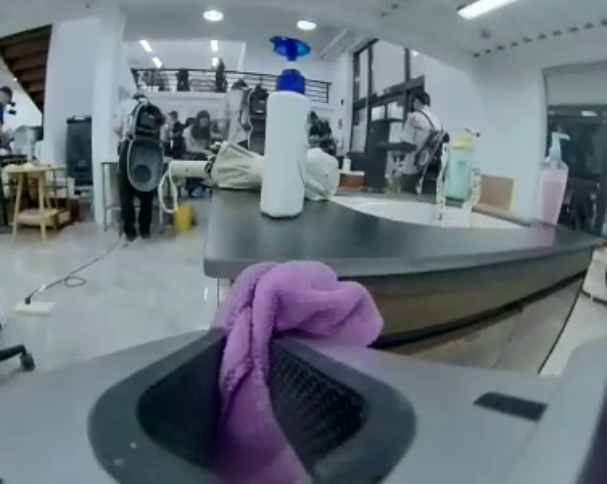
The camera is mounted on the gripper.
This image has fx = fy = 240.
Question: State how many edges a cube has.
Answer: A cube has 12 edges.

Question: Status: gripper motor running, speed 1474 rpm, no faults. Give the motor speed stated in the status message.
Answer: 1474 rpm

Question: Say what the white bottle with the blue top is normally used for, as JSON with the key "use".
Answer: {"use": "holding and dispensing liquid"}

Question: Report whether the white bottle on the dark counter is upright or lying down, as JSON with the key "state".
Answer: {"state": "upright"}

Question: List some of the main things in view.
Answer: purple cloth, white bottle, dark counter, people, ceiling lights

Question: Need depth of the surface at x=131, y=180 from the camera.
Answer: Approx. 1.52 meters

